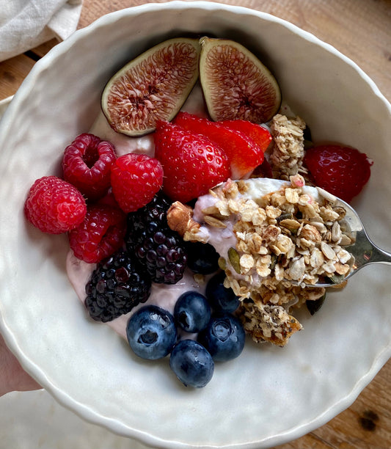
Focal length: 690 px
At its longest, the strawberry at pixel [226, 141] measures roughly 34 millimeters.
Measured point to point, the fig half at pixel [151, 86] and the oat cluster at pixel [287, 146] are 55 millimeters apart.
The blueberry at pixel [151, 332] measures 18 millimeters across.
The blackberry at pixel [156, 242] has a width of 18 millimeters.
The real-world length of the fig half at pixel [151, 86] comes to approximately 44 millimeters.
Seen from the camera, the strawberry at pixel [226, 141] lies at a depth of 246 millimeters.
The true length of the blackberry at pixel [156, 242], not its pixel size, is 28 millimeters.
